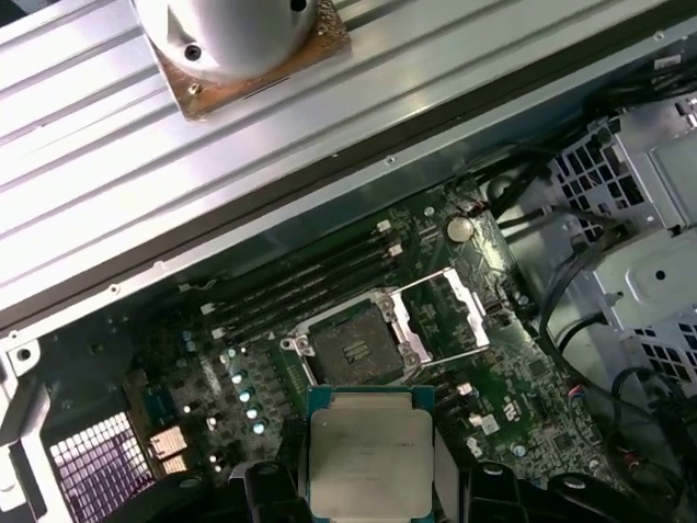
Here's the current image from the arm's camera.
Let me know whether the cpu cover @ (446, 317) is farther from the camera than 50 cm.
no
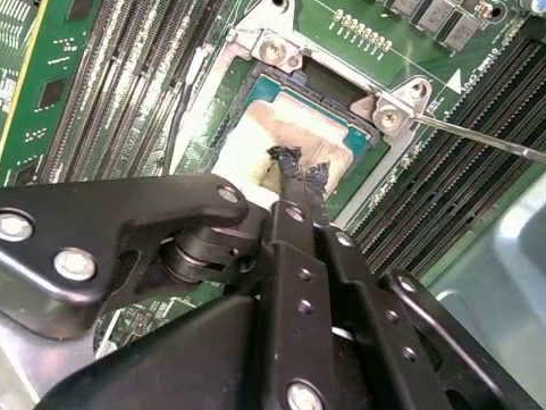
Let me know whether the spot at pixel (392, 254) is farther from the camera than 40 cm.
no
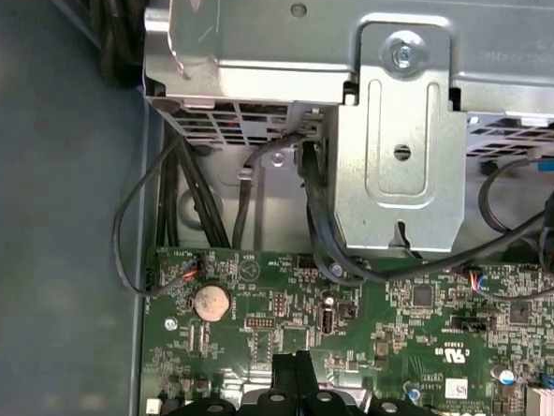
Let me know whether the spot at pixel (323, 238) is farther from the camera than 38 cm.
no
